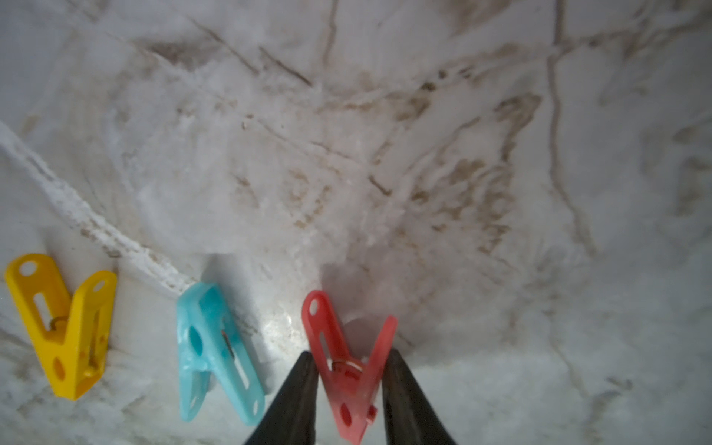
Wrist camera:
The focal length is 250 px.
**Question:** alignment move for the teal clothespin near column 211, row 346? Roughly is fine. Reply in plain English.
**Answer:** 5 centimetres left and 1 centimetre up, roughly.

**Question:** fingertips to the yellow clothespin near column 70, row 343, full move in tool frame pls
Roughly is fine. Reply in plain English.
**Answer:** 10 centimetres left, 1 centimetre up and 0 centimetres back to get there.

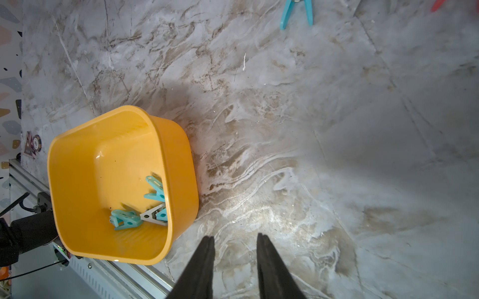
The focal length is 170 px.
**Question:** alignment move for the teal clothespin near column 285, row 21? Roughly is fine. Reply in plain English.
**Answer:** 5 centimetres right and 12 centimetres up, roughly.

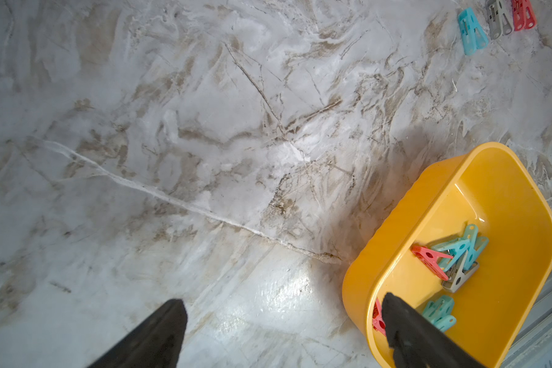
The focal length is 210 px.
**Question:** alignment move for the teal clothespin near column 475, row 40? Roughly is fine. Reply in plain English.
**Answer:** 26 centimetres right and 13 centimetres up, roughly.

